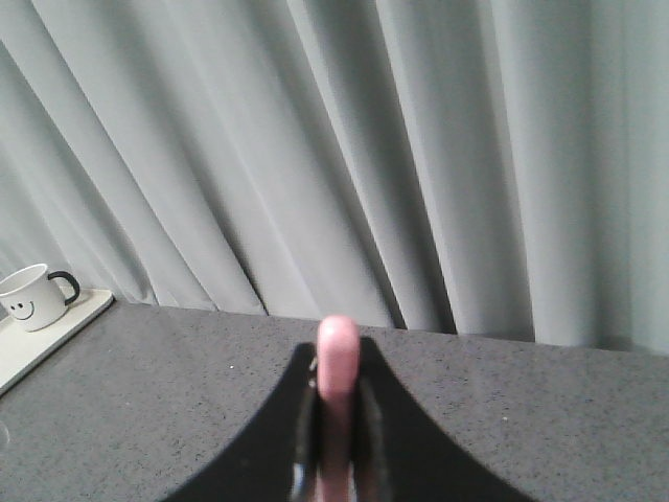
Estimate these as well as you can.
What's the range from the camera to the point at column 637, row 434? Roughly is fine.
Close to 42 cm.
How far off is the point at column 667, row 332 from whoever took this picture? Roughly is fine.
About 48 cm from the camera.
The point at column 415, row 459 is less than 10 cm from camera, true? (Y/N)
Y
Looking at this photo, what's the depth of the point at column 443, row 379? Roughly is fine.
About 53 cm.
Which is farther away in this picture, the point at column 236, row 183 or the point at column 559, row 326?
The point at column 236, row 183, it's more distant.
At what distance from the camera does the point at column 583, row 238 appear? Roughly is fine.
That's 47 cm.
So how far is the point at column 583, row 238 from the point at column 236, row 183? Roughly is fine.
Around 37 cm.
